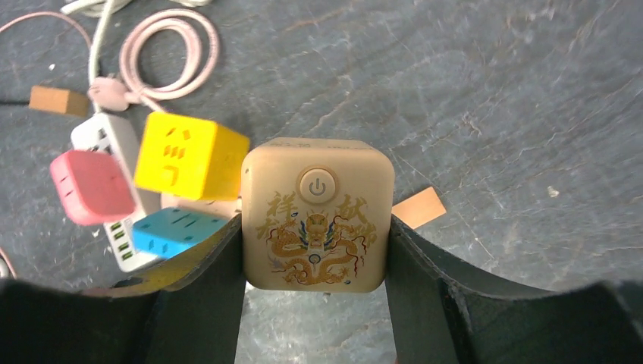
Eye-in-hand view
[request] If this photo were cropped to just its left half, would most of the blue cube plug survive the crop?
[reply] Yes.
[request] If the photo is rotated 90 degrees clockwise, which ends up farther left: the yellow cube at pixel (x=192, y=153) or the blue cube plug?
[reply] The blue cube plug.
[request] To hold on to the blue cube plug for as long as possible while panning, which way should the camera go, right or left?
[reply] Left.
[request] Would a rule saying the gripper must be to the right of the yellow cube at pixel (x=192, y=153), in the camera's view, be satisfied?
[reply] Yes.
